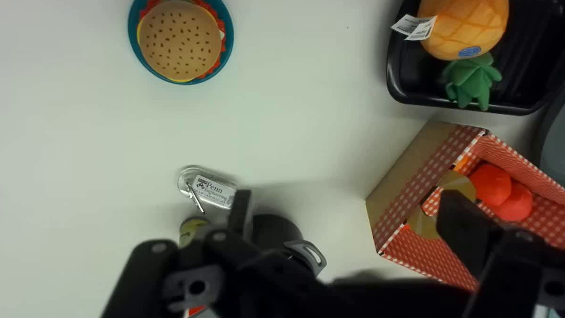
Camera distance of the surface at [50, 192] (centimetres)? 39.0 centimetres from the camera.
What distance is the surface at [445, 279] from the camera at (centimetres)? I'd say 48.4 centimetres.
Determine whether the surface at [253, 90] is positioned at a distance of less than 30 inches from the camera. yes
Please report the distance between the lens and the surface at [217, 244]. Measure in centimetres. 11.1 centimetres, roughly.
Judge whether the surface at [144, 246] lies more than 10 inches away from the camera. no
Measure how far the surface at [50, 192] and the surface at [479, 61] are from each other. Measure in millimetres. My estimate is 505 millimetres.
